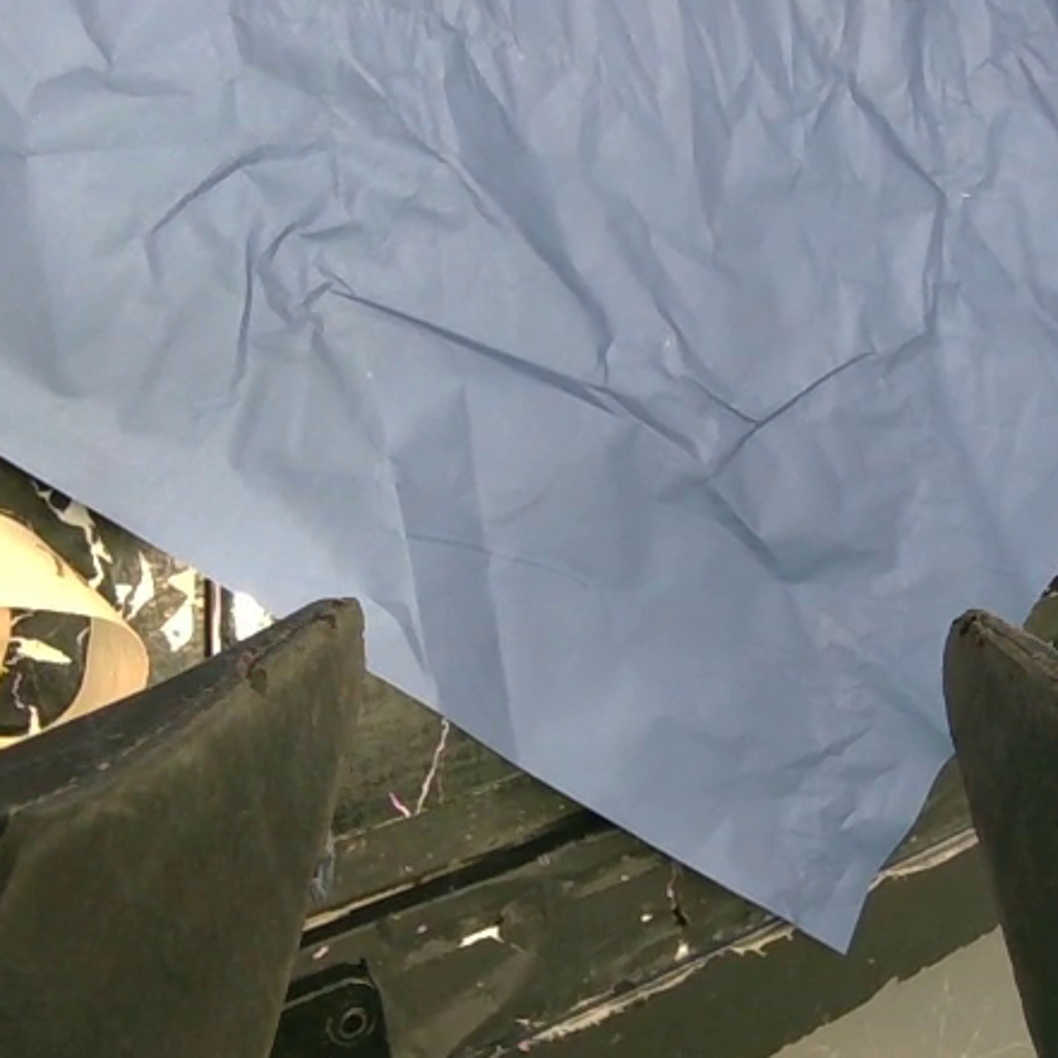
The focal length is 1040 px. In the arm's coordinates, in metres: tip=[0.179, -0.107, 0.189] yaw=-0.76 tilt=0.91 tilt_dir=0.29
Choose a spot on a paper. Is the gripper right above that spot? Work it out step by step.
Paper: pixel (588, 284)
Going straight down, the gripper lands at: (328, 501)
Offset right in the picture: about 0.082 m
Offset up in the picture: about 0.063 m
Picture right, in the arm's axes = (cos(yaw), sin(yaw)) = (cos(-0.76), sin(-0.76)) = (0.725, -0.689)
Picture up, in the arm's axes = (-sin(yaw), cos(yaw)) = (0.689, 0.725)
Move = offset right * picture right + offset up * picture up = 0.082 * (0.725, -0.689) + 0.063 * (0.689, 0.725) = (0.103, -0.011) m
New position = tip + move = (0.179, -0.107) + (0.103, -0.011) = (0.282, -0.118) m
Distance to move = sqrt(0.103^2 + (-0.011)^2) = 0.104 m
Lined up (within 0.02 m)? 0.104 >= 0.02, so no
